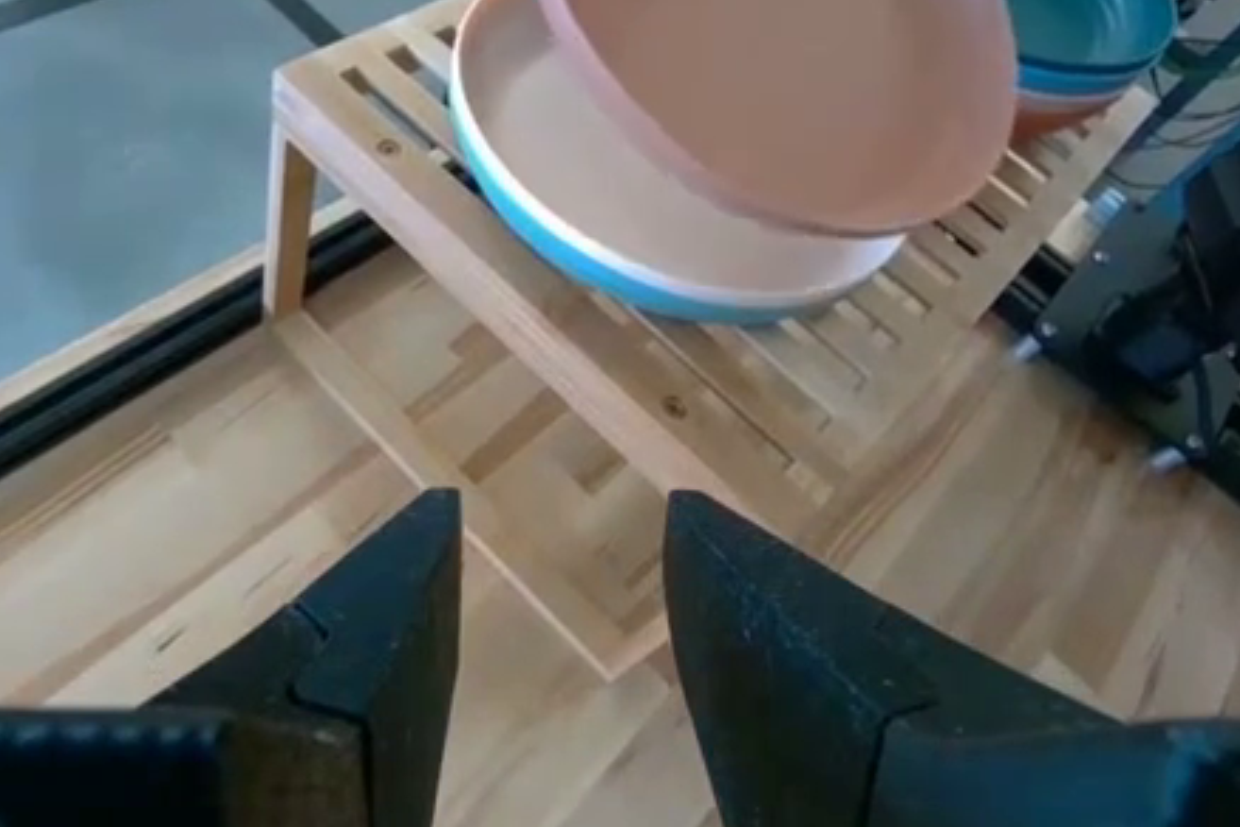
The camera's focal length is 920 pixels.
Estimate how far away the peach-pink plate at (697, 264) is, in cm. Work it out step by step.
Real span ≈ 15.0 cm
Edges: (455, 59), (806, 307)
Span in the image = √((806 − 455)² + (307 − 59)²) = 430 px
Distance from the camera = focal length × real span / span in the image = 920 × 15.0 / 430 = 32.1 cm
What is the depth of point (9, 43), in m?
1.693
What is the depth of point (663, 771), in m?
0.406
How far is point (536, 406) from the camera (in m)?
0.498
